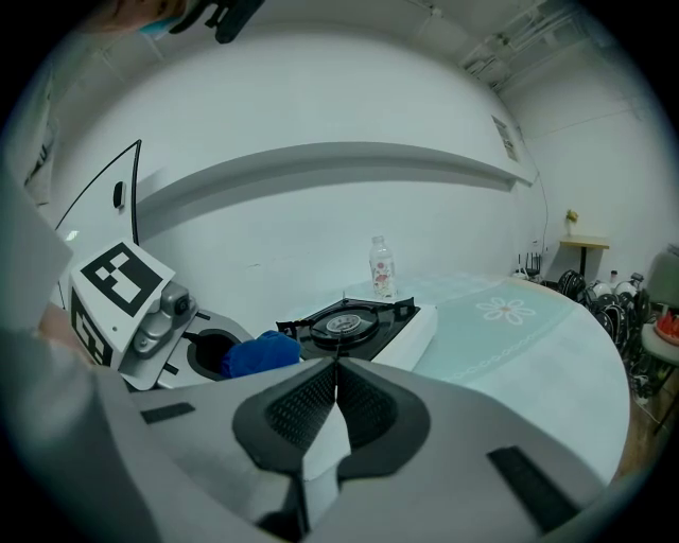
From where the picture was taken, the spot at <486, 227> is about 1.11 m away.
Taking depth into account, the spot at <486, 227> and the spot at <332, 331> are 1.67 m apart.
Relative to the spot at <332, 331>, the spot at <428, 144> is further back by 0.45 m.
The range from the camera to the spot at <327, 259> is 0.85 m.
